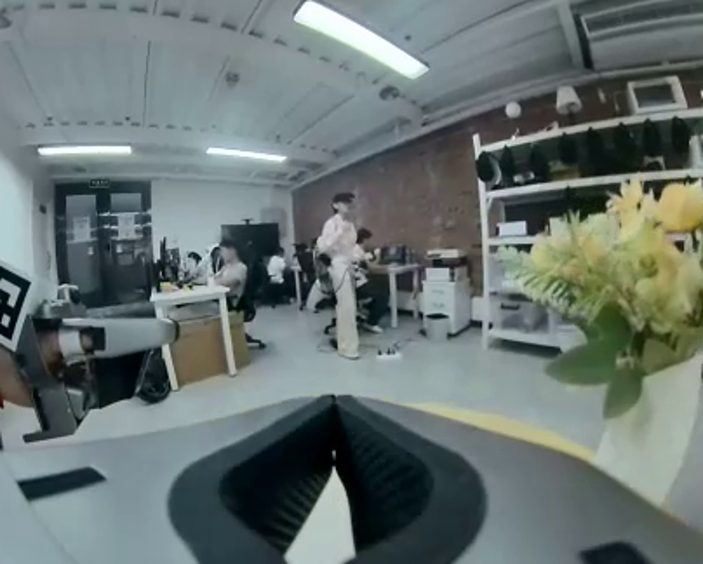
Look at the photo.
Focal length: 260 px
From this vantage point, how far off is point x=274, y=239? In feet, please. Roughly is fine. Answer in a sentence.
I'd say 18 feet.
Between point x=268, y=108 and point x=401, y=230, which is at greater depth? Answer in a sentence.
I think point x=401, y=230.
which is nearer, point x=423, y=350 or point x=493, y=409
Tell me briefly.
Point x=493, y=409.
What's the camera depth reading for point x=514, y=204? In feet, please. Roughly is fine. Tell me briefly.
Approximately 8 feet.
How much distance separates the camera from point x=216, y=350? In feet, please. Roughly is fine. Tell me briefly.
7 feet, roughly.
